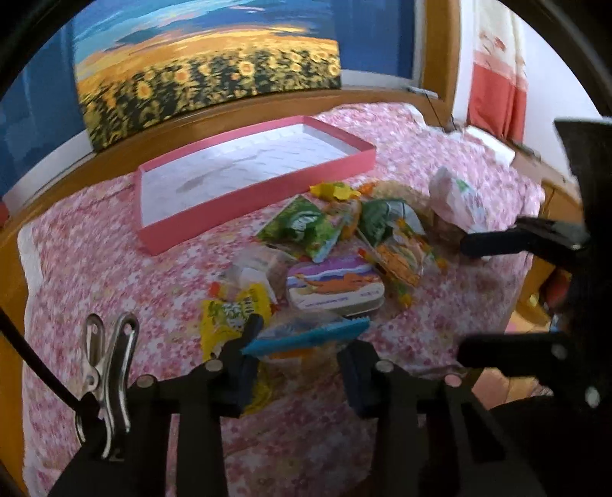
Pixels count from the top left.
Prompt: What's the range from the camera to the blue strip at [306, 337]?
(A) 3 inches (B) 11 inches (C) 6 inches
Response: (A)

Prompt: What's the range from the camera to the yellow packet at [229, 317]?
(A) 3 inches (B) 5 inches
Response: (B)

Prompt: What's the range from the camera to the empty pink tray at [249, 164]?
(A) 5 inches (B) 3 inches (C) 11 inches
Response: (C)

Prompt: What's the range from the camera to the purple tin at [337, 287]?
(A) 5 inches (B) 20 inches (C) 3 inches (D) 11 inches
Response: (A)

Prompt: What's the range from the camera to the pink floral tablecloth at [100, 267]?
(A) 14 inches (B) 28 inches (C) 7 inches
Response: (C)

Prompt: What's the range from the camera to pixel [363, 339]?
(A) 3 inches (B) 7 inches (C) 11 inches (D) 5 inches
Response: (D)

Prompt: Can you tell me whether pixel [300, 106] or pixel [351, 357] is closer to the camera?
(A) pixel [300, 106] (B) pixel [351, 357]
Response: (B)

